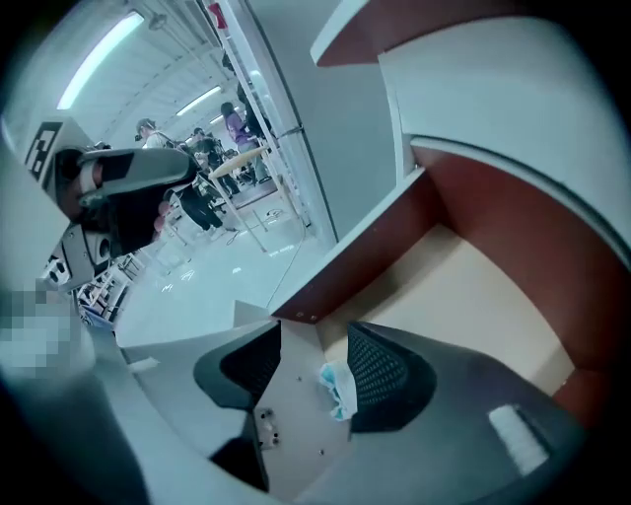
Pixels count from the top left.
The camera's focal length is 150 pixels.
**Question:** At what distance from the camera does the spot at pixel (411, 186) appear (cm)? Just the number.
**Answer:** 13.9

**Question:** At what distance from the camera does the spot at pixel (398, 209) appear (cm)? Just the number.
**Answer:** 15.3

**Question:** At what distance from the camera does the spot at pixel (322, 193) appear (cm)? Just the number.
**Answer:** 56.5

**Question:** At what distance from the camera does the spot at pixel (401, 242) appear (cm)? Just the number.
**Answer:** 19.1

